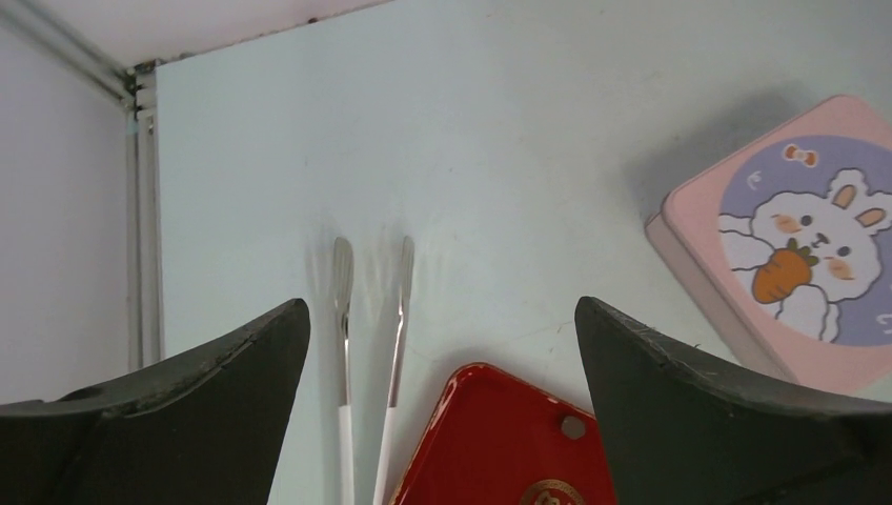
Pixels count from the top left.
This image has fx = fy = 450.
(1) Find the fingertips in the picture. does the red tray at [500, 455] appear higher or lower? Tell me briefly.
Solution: In the picture, the red tray at [500, 455] appears lower than the fingertips.
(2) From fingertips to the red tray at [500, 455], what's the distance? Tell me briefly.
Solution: The red tray is 0.270 meters away.
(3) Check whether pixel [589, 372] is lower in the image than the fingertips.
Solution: Yes.
